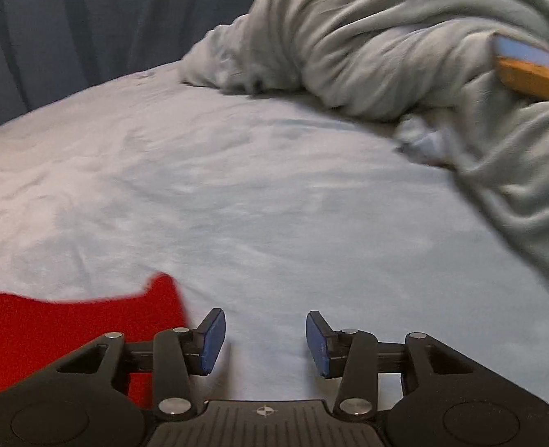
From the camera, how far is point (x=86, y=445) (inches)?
Point (x=86, y=445) sits about 1.5 inches away.
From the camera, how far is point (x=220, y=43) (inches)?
Point (x=220, y=43) sits about 24.2 inches away.
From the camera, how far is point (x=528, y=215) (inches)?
Point (x=528, y=215) sits about 8.3 inches away.
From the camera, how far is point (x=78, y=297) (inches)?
Point (x=78, y=297) sits about 8.4 inches away.
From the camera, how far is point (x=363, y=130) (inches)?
Point (x=363, y=130) sits about 15.8 inches away.
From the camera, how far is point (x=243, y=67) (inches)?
Point (x=243, y=67) sits about 22.3 inches away.
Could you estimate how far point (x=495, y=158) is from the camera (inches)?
The depth is 9.3 inches.
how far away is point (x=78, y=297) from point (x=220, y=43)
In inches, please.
My estimate is 24.5 inches.
